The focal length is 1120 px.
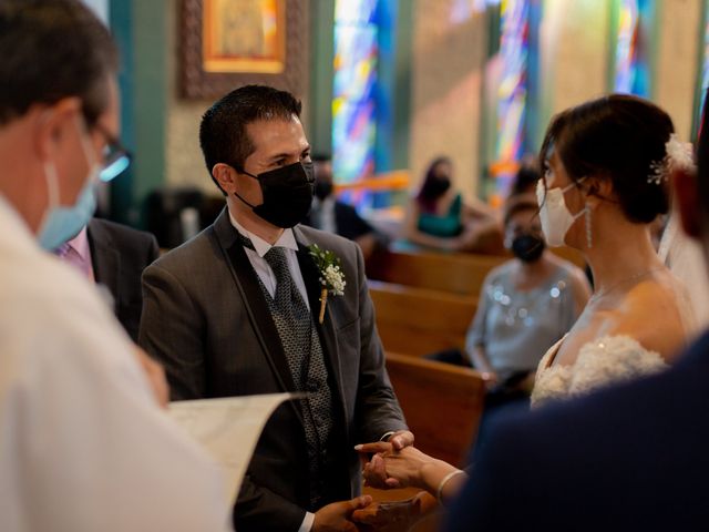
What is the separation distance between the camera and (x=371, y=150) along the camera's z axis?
1094 cm

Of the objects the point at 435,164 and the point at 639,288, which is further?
the point at 435,164

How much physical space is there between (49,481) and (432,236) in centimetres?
832

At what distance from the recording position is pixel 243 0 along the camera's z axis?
865cm

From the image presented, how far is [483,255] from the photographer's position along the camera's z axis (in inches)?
367

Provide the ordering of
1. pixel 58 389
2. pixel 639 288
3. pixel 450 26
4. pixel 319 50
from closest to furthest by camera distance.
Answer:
pixel 58 389, pixel 639 288, pixel 319 50, pixel 450 26

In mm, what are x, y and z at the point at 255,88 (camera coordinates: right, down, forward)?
(-247, -443, 2789)

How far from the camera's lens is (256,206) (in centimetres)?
277

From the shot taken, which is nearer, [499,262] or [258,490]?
[258,490]

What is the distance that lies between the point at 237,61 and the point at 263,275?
6.20 m

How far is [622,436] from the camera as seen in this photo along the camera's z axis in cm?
104

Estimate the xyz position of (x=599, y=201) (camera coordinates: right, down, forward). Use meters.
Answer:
(0.57, -0.15, 2.60)

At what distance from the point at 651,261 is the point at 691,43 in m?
14.0

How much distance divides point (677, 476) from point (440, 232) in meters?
8.54

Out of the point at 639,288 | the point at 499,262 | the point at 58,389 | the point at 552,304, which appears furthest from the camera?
the point at 499,262

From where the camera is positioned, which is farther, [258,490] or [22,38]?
[258,490]

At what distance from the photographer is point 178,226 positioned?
26.1 ft

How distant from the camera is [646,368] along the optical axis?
232 centimetres

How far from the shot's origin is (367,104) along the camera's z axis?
1080 cm

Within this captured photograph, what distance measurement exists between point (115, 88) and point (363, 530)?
148cm

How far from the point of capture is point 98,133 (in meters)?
1.52

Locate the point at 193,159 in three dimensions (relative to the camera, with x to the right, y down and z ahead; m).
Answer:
(-1.22, -0.81, 8.48)

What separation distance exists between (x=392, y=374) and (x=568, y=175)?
6.04ft
